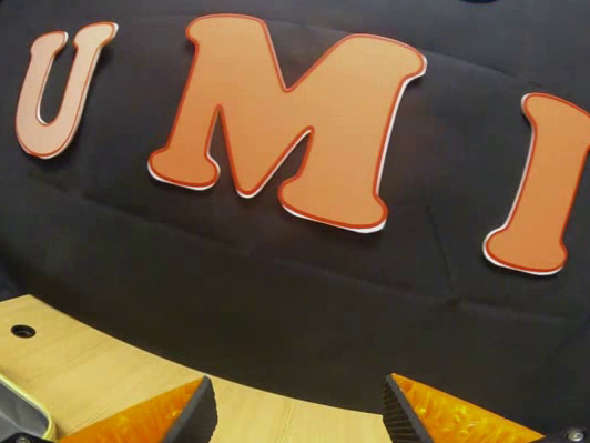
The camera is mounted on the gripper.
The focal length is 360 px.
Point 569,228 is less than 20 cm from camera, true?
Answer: no
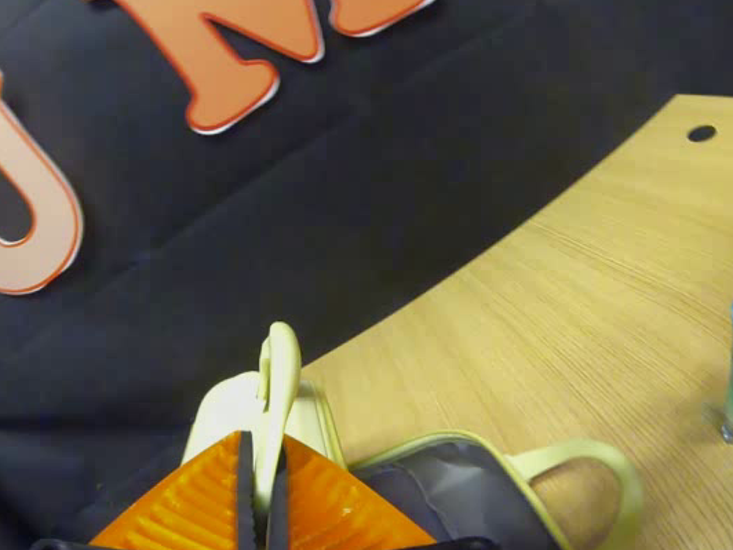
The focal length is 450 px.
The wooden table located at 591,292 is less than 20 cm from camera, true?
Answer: no
